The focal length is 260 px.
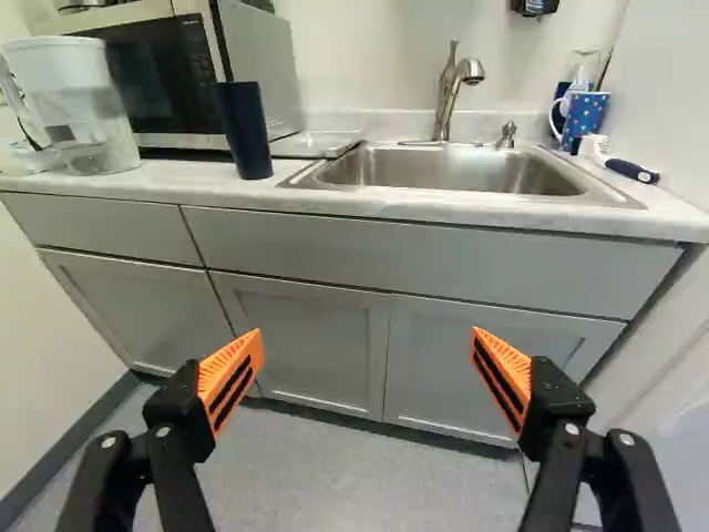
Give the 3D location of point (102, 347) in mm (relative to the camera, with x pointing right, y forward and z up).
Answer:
(-991, 977, -261)

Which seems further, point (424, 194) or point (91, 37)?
point (91, 37)

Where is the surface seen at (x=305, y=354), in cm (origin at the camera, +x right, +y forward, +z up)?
(-17.0, 75.8, -21.8)

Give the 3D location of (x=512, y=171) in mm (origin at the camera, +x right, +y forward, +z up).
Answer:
(434, 768, 314)

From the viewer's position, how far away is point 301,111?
0.927 metres

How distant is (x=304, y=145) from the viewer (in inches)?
33.12

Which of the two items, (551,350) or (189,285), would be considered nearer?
(551,350)

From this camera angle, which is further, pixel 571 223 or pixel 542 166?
pixel 542 166

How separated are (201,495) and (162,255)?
71.1cm

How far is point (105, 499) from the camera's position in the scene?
82mm

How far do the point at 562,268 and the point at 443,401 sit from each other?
0.491 metres

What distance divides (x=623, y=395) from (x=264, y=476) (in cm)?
96.8

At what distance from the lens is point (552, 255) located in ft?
1.444

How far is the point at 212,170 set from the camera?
617 mm

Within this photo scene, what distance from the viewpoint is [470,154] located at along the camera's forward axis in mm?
791

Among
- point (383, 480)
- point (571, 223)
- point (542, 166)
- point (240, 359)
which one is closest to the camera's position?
point (240, 359)

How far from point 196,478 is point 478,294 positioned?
20.10 inches

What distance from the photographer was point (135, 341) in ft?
3.136

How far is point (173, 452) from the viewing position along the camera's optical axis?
0.097m

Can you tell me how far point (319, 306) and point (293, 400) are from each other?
490 mm

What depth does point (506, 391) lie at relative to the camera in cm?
13.4

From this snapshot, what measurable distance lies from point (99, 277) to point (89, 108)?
1.523 feet

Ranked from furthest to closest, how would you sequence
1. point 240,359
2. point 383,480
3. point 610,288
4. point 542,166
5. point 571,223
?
point 383,480 > point 542,166 > point 610,288 > point 571,223 > point 240,359
